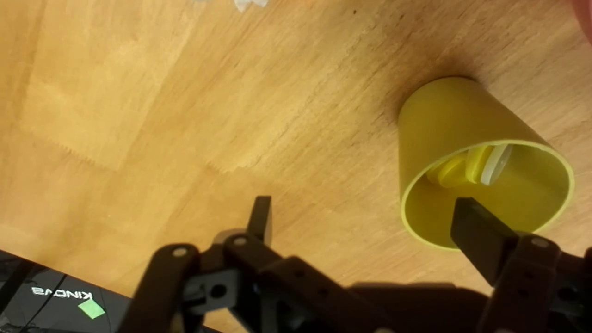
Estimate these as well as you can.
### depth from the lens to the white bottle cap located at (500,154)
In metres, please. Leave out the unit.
0.178

